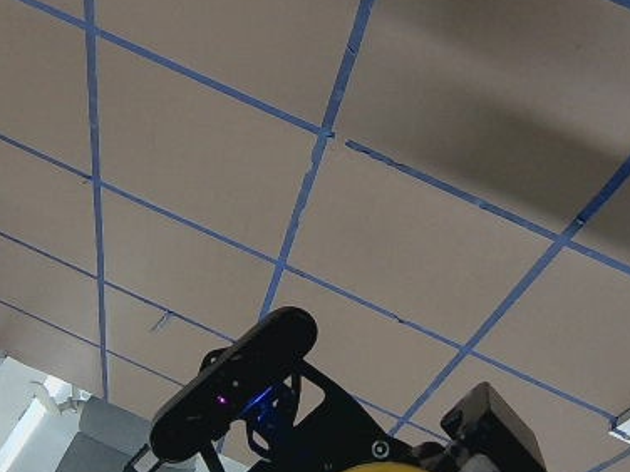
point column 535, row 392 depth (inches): 36.5
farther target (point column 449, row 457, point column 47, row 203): point column 47, row 203
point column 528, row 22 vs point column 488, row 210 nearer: point column 528, row 22
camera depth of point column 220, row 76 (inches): 28.2
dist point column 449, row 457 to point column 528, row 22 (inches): 15.2
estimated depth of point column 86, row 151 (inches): 35.0
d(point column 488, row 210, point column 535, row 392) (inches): 12.3
